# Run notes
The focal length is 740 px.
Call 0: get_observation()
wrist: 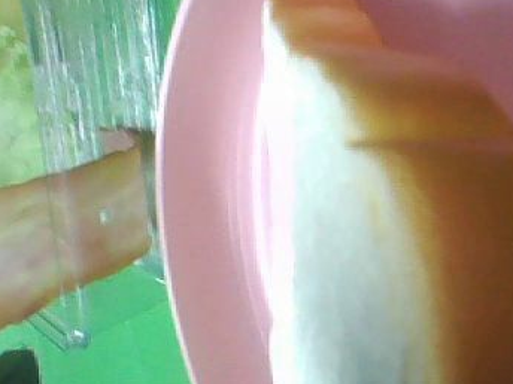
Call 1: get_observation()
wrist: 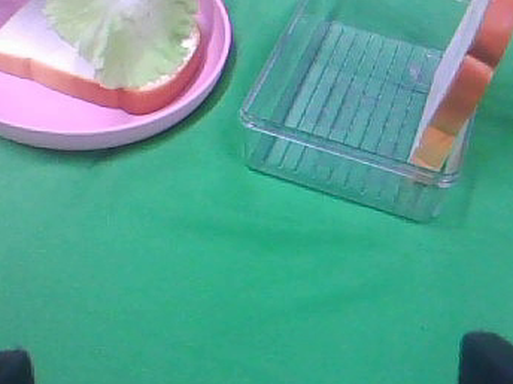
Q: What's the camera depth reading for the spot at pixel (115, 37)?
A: About 0.478 metres.
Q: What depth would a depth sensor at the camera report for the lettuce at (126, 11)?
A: Somewhere near 0.472 metres.
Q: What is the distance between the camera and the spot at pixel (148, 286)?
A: Its depth is about 0.408 metres.
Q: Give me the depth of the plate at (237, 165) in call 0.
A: Approximately 0.222 metres.
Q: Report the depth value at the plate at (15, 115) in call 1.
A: Depth: 0.482 metres.
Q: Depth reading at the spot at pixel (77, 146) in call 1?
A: About 0.456 metres from the camera.
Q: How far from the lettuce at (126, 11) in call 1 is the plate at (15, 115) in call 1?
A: They're about 0.099 metres apart.
